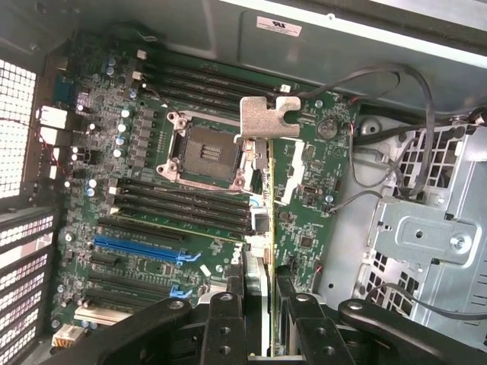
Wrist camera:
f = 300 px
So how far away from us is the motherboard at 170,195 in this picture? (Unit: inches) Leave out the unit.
12.4
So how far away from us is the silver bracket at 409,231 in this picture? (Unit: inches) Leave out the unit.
9.7
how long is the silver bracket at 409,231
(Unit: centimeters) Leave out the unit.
8.8
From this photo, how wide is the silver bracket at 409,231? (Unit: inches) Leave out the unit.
1.9
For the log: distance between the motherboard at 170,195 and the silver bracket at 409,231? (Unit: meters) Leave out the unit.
0.227
